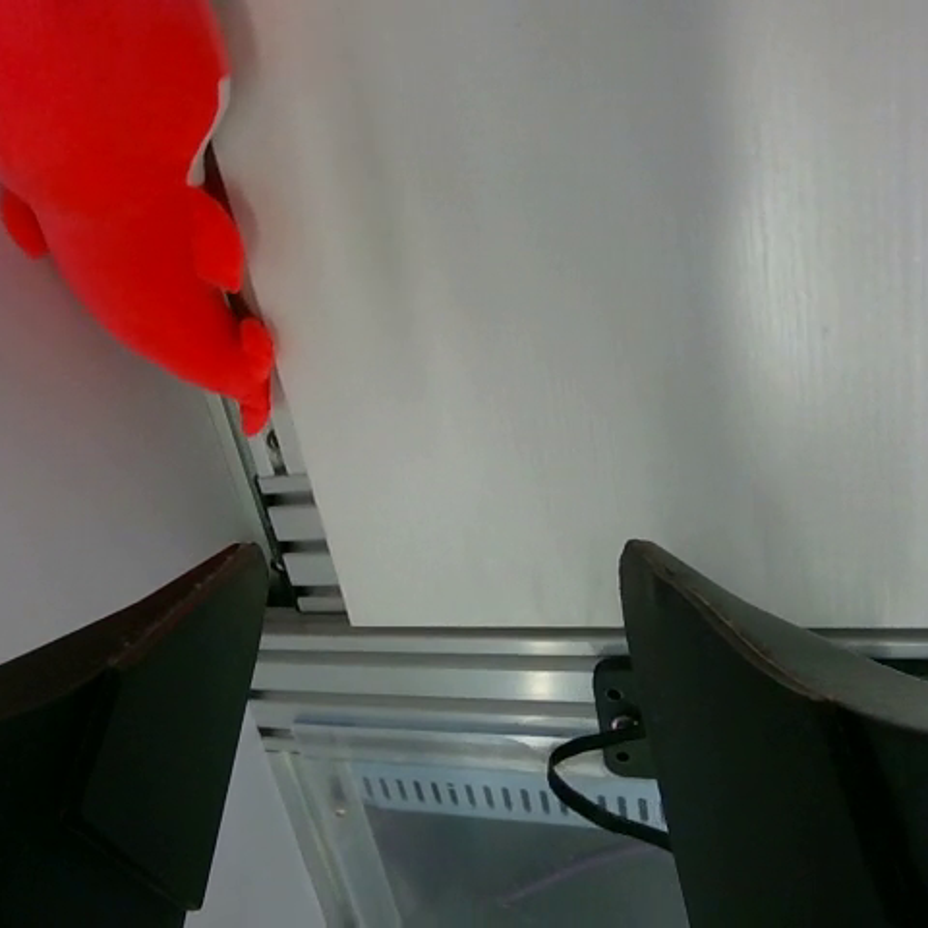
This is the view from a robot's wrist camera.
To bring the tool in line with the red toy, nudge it left.
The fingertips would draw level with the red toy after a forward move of 17.1 centimeters.
